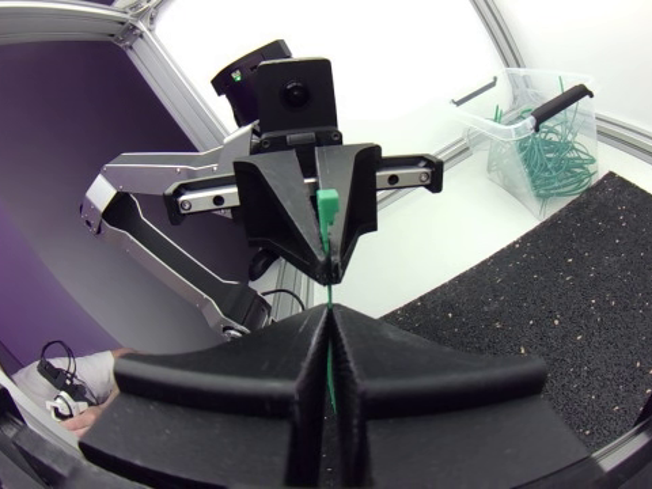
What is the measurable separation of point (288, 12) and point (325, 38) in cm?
10.5

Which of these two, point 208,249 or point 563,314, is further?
point 208,249

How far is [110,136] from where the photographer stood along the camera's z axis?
4.763ft

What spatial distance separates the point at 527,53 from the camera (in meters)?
0.506

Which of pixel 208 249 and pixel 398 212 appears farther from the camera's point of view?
pixel 208 249

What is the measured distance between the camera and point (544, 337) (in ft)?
0.859

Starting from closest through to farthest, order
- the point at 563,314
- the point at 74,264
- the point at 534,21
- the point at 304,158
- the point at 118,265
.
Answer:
the point at 304,158, the point at 563,314, the point at 534,21, the point at 74,264, the point at 118,265

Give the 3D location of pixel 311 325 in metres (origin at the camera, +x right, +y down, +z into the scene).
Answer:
(-0.004, 0.022, 0.081)

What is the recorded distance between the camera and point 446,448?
0.103 ft

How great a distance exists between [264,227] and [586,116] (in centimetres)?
45.7

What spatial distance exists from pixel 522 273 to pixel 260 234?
34.5 centimetres

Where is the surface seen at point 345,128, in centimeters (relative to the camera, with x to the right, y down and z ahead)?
(4.5, -27.0, 68.2)

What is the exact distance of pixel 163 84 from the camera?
0.576 metres

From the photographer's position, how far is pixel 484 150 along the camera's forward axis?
0.464 m

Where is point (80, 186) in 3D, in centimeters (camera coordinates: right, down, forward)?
(-124.3, -27.1, 117.8)

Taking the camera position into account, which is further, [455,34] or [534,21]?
[455,34]

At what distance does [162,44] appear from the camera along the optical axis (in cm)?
55.0

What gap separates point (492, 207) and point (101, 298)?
4.813 ft

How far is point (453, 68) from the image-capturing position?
0.595 meters

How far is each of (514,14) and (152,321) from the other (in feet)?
5.766

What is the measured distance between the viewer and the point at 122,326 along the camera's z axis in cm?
114.1

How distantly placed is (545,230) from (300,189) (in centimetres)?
40.0

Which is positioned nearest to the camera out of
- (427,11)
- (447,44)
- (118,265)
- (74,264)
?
(427,11)
